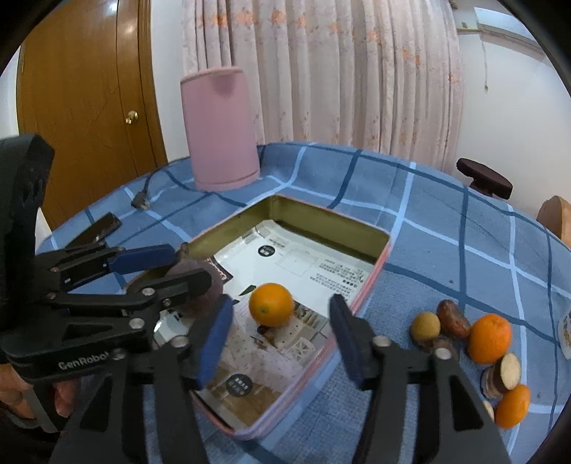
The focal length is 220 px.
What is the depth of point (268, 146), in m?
0.45
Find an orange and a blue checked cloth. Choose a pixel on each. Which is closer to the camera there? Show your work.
Orange: pixel (272, 303), depth ≈ 14.7 cm
Blue checked cloth: pixel (460, 245), depth ≈ 22.5 cm
Depths: 14.7 < 22.5
Closer: orange
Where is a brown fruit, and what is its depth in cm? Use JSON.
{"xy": [455, 324], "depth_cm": 12.2}
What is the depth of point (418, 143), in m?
1.41
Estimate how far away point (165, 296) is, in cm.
10.7
